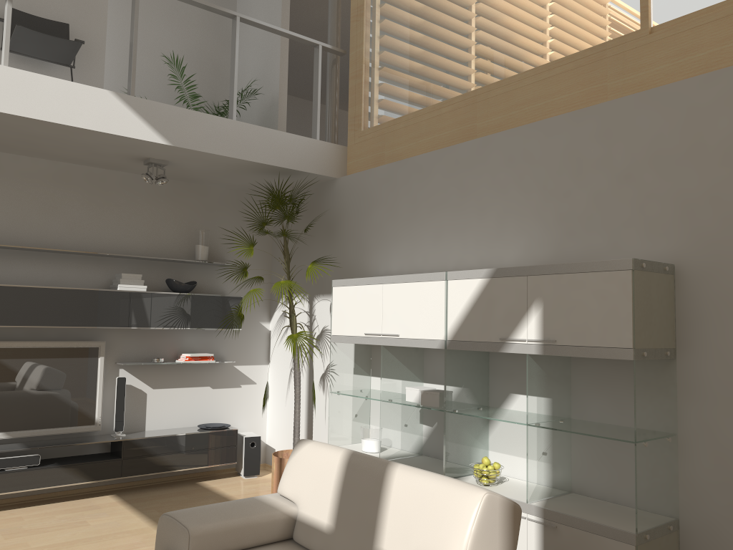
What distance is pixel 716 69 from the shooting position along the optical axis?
10.5 ft

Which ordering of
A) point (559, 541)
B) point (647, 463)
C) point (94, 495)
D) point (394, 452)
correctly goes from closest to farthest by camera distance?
point (647, 463) → point (559, 541) → point (394, 452) → point (94, 495)

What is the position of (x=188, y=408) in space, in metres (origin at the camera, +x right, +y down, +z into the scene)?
(-1.62, 1.21, 5.78)

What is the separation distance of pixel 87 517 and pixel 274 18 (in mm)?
5102

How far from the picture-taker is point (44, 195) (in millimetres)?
5115

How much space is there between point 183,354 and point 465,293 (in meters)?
2.95

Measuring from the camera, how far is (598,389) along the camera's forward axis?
3.50 meters

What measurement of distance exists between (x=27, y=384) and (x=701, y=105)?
4.92 metres

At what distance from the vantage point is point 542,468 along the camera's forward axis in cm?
343

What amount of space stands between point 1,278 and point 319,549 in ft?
11.8

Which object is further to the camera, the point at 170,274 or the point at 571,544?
the point at 170,274

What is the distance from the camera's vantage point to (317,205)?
19.1ft

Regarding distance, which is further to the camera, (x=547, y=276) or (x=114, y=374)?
(x=114, y=374)

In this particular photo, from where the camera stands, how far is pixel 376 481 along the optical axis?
8.58ft

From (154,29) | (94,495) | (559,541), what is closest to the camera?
(559,541)

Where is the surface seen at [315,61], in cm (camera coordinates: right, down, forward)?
(-45, -189, 562)

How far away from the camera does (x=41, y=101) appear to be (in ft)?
13.5

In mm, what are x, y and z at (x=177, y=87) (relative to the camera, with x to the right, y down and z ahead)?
(-1918, -1903, 6453)

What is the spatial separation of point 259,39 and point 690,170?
518 cm

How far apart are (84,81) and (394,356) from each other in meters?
3.51

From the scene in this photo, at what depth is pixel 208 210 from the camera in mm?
5990

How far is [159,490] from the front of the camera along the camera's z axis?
210 inches

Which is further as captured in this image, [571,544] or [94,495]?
[94,495]
